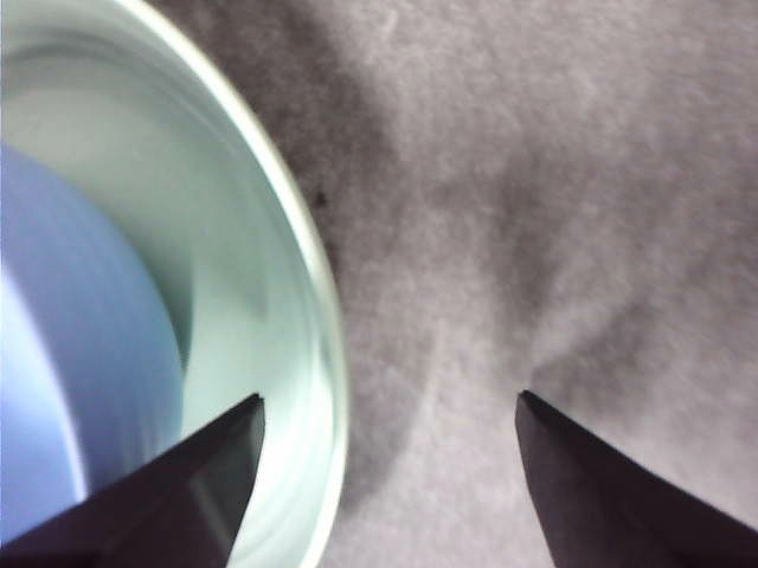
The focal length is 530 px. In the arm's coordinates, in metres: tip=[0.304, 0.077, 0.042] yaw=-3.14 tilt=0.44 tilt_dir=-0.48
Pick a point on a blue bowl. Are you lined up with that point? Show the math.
Blue bowl: at (71, 356)
Where the gripper would land: (415, 387)
Gap right in the picture ≈ -0.040 m
Gap up in the picture ≈ 0.021 m
Picture right, in the arm's axes = (cos(yaw), sin(yaw)) = (cos(-3.14), sin(-3.14)) = (-1.000, -0.002)
Picture up, in the arm's axes = (-sin(yaw), cos(yaw)) = (0.002, -1.000)
Move = gap right × picture right + gap up × picture up = -0.040 × (-1.000, -0.002) + 0.021 × (0.002, -1.000) = (0.040, -0.021) m
New position = tip + move = (0.304, 0.077) + (0.040, -0.021) = (0.344, 0.056) m
Length of the move = √(0.040² + (-0.021)²) = 0.045 m
Lined up (within 0.02 m)? 0.045 ≥ 0.02, so no
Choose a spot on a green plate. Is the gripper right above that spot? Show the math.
Green plate: at (255, 253)
Where the gripper would land: (415, 387)
Gap right in the picture ≈ -0.045 m
Gap up in the picture ≈ 0.032 m
Picture right, in the arm's axes = (cos(yaw), sin(yaw)) = (cos(-3.14), sin(-3.14)) = (-1.000, -0.002)
Picture up, in the arm's axes = (-sin(yaw), cos(yaw)) = (0.002, -1.000)
Move = gap right × picture right + gap up × picture up = -0.045 × (-1.000, -0.002) + 0.032 × (0.002, -1.000) = (0.045, -0.032) m
New position = tip + move = (0.304, 0.077) + (0.045, -0.032) = (0.349, 0.045) m
Length of the move = √(0.045² + (-0.032)²) = 0.055 m
Lined up (within 0.02 m)? 0.055 ≥ 0.02, so no
